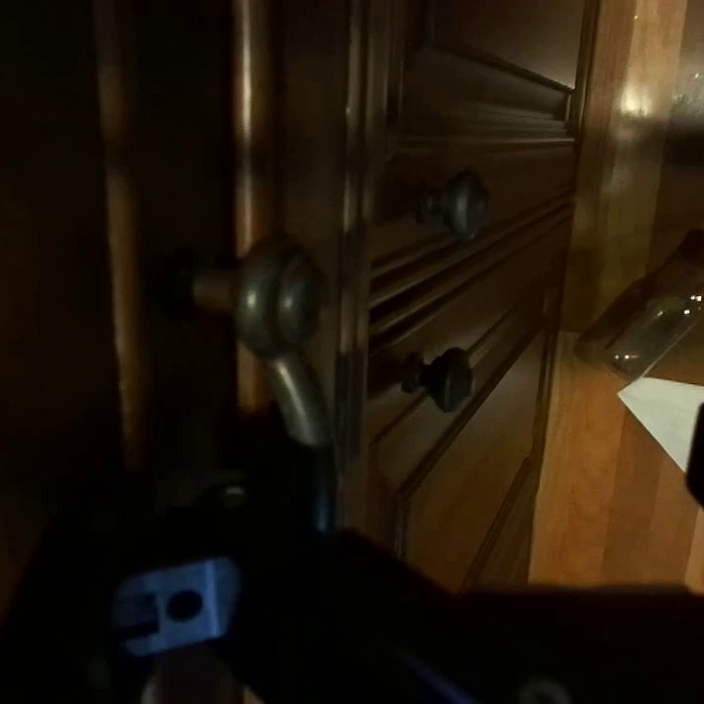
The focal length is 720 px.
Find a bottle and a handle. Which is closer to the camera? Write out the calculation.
Bottle: pixel (650, 316), depth ≈ 84.3 cm
Handle: pixel (446, 377), depth ≈ 31.8 cm
Depths: 31.8 < 84.3
Answer: handle
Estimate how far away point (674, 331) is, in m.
0.837
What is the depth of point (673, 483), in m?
0.915
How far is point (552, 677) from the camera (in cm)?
7.2
